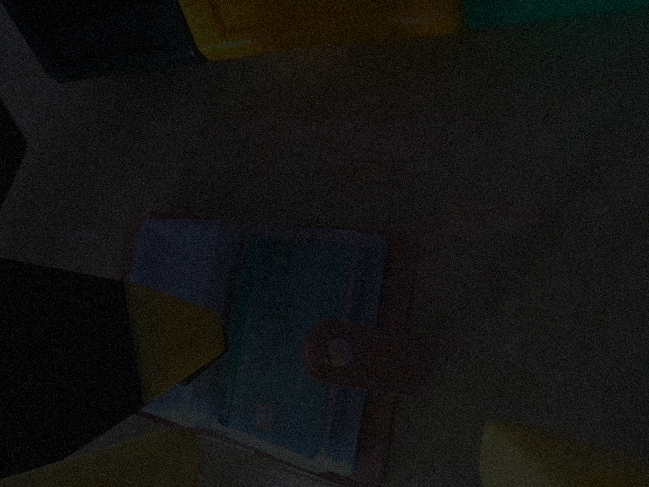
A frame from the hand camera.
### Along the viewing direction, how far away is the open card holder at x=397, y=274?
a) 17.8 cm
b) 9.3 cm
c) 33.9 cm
a

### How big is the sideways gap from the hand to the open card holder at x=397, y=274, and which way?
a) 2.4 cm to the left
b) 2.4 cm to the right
b

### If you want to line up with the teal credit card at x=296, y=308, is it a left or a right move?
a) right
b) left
b

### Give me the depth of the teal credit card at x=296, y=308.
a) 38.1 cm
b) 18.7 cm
b

